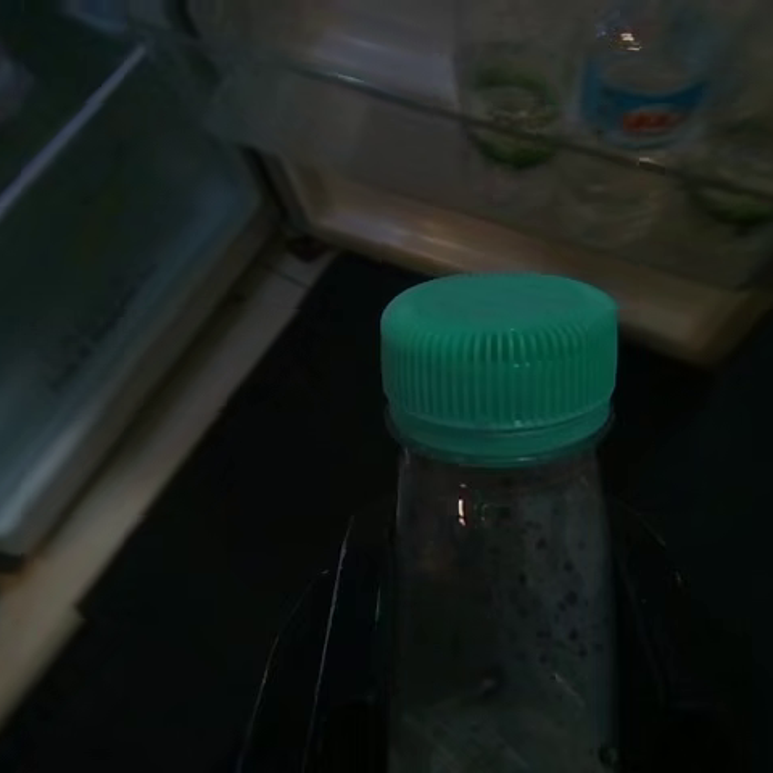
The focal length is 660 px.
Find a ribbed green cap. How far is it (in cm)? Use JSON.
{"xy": [498, 364], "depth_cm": 7.0}
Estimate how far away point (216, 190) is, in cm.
71.4
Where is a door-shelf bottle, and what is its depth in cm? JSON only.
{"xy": [653, 99], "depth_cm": 31.6}
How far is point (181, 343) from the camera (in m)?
0.757
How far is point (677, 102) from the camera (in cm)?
31.4
